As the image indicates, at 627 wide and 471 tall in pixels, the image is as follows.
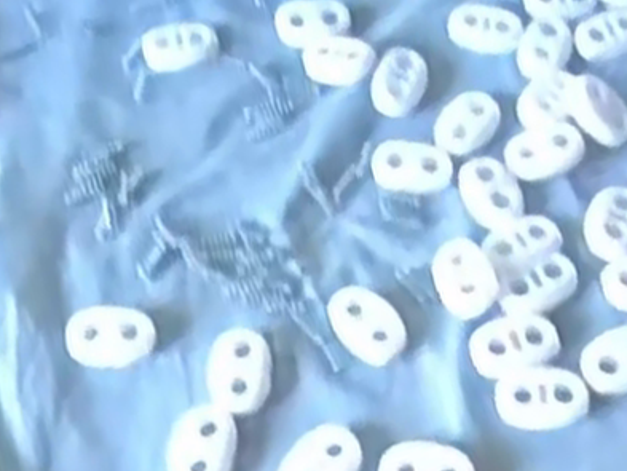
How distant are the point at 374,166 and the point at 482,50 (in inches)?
2.09

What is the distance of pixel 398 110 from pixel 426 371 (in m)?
0.09

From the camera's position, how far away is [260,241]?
33.4 centimetres

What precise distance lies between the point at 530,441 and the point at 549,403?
0.035ft

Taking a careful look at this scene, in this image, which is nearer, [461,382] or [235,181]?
[461,382]

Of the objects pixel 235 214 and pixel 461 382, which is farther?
pixel 235 214

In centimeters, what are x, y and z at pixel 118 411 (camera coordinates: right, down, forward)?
(-4.9, 4.5, 31.2)

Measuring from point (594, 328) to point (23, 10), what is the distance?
207 mm

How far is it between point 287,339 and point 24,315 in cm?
7.1

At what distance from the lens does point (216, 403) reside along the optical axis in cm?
30.6

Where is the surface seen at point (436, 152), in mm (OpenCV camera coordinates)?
(35, -23, 341)

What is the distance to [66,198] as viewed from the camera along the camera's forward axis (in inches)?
13.69

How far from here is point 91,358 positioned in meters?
0.32

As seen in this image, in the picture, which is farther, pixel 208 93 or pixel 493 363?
pixel 208 93

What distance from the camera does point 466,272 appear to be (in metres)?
0.32

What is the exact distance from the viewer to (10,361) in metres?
0.32

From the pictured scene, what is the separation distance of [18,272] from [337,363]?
92 millimetres

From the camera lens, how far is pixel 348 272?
0.33m

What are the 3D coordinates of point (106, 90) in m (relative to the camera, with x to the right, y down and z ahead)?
(-0.062, -0.044, 0.369)

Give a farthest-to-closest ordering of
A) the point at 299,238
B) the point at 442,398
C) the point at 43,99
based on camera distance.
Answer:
the point at 43,99 → the point at 299,238 → the point at 442,398

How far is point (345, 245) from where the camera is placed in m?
0.33

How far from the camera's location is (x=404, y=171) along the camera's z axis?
0.34 metres

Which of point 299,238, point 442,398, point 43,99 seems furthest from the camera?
point 43,99
